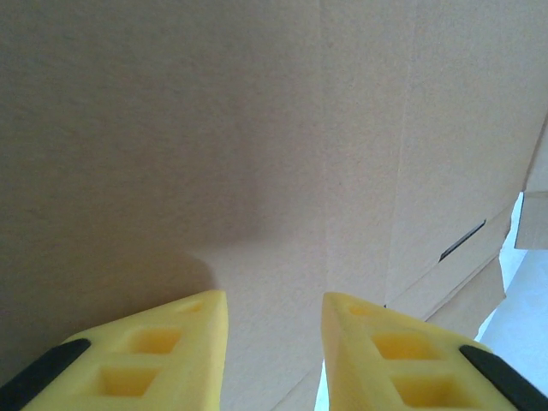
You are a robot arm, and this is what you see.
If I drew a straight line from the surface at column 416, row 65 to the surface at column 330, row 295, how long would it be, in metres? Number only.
0.094

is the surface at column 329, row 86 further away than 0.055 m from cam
yes

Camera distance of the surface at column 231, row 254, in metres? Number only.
0.098

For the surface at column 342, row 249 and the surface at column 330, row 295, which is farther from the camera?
surface at column 342, row 249

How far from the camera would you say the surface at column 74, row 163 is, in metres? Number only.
0.062

